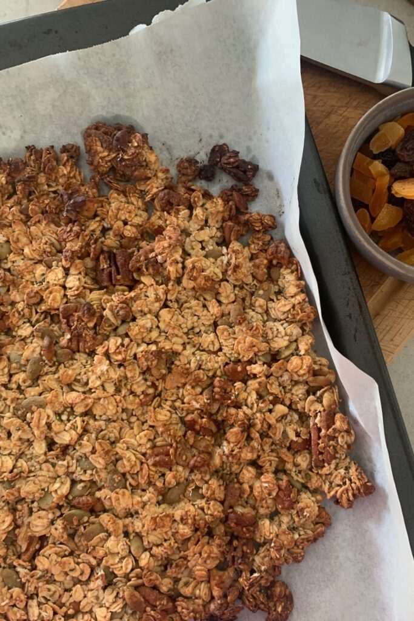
Operator: The dried apricot at 379,195 — real length?
Robot: I'd say 2.6 centimeters.
Operator: Please report the distance between the lens and the dried apricot at 379,195.
Robot: The dried apricot at 379,195 sits about 47.5 centimeters away.
